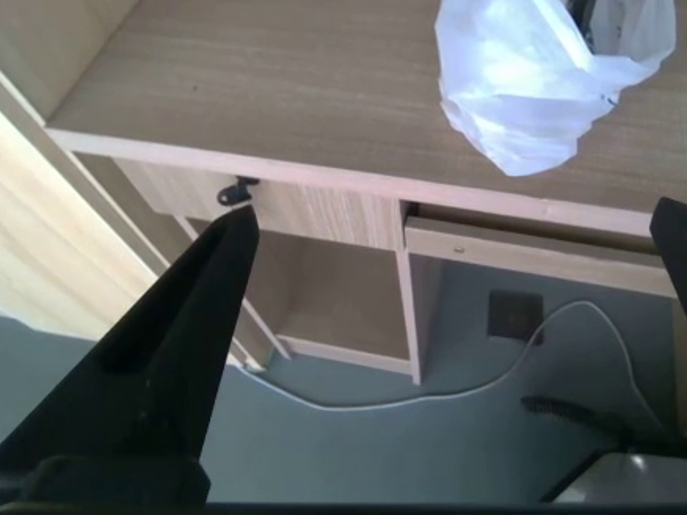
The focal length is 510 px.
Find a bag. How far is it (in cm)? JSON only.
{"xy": [527, 88], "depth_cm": 33.7}
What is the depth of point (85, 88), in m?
0.488
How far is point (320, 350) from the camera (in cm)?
103.2
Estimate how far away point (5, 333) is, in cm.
121.7
